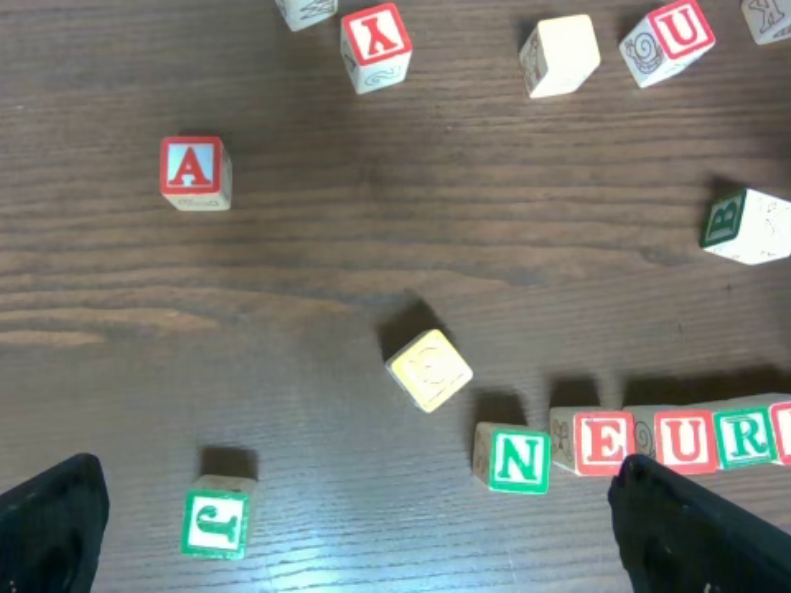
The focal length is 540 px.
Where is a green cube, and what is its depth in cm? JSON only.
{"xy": [216, 522], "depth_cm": 24.8}
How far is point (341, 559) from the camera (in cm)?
27.8
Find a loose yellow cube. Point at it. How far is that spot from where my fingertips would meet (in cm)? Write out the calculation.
Where the fingertips would meet: at (350, 486), depth ≈ 9.5 cm
Loose yellow cube: at (429, 371), depth ≈ 26.1 cm
Ahead = object depth − fingertip depth = 26.1 − 9.5 = 16.6 cm
Right of the fingertips ≈ 3.7 cm
Down from the fingertips ≈ 0.2 cm
Distance = √(ahead² + right² + down²) = √(16.6² + 3.7² + 0.2²) = 17.0 cm
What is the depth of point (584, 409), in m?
0.27
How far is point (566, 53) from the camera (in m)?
0.28
